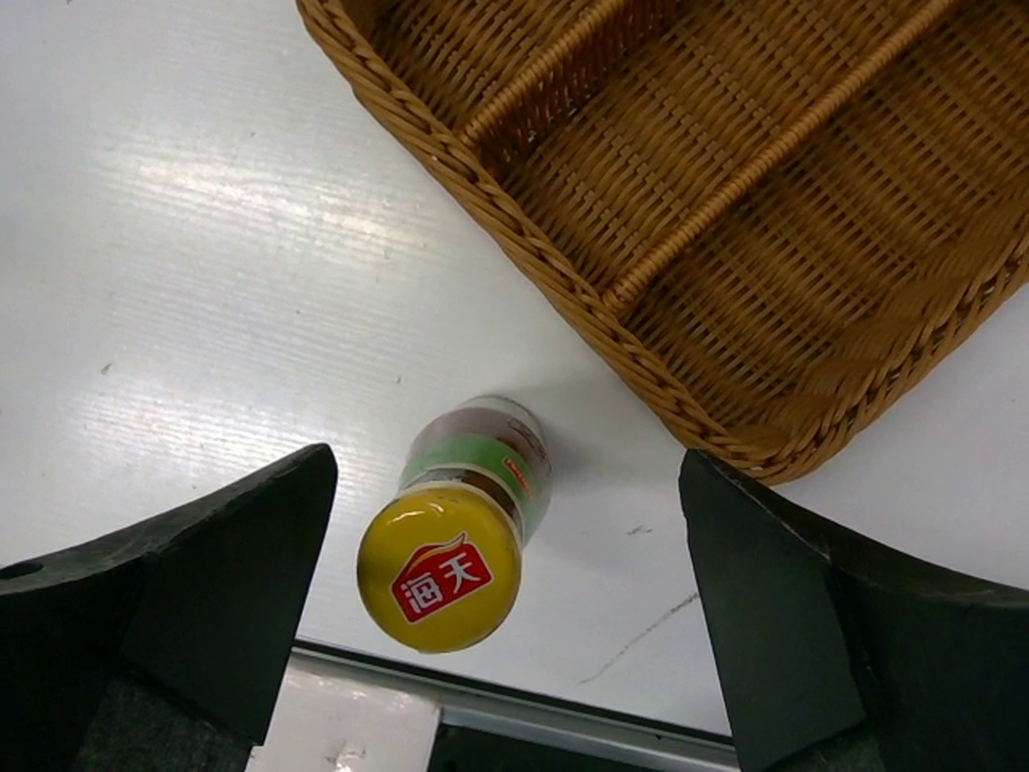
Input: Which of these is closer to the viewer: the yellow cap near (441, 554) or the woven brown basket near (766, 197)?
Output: the yellow cap
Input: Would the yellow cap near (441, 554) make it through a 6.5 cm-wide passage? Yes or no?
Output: yes
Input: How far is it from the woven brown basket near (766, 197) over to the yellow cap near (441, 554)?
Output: 0.251 m
